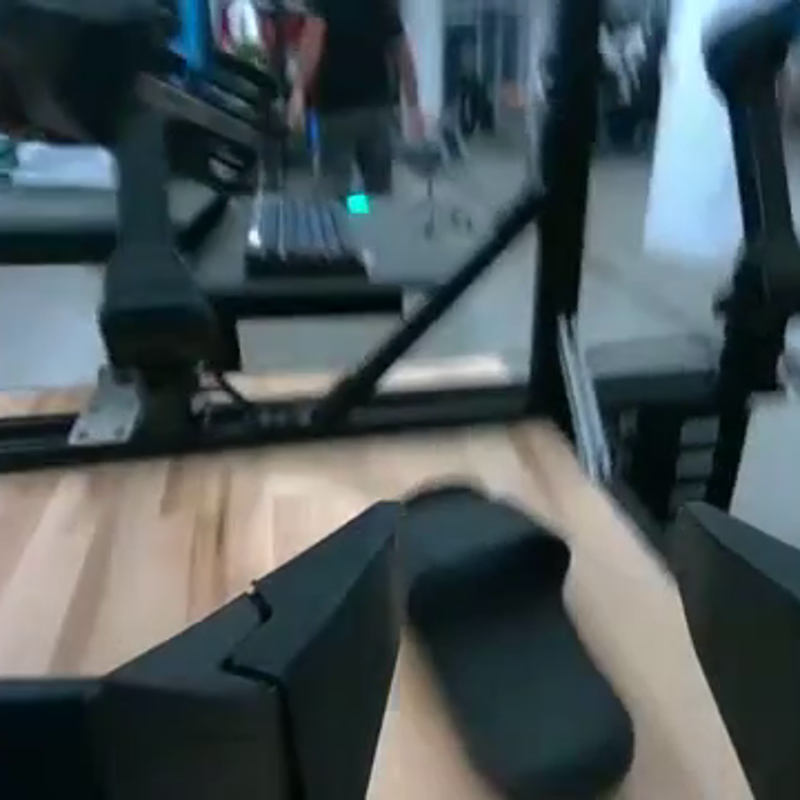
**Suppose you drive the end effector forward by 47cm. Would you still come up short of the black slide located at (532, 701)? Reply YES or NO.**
NO

